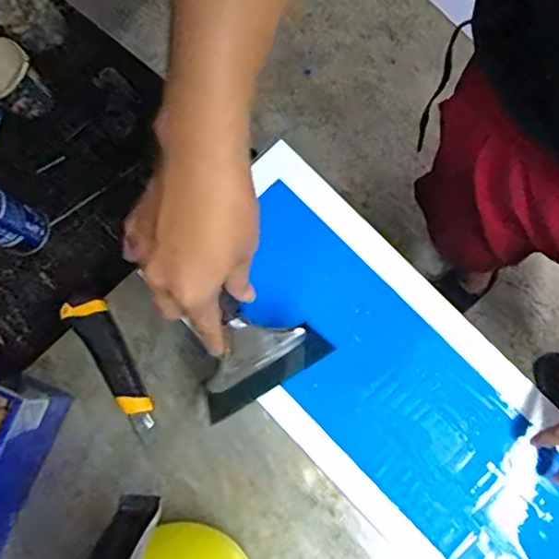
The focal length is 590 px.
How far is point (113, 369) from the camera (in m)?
0.578
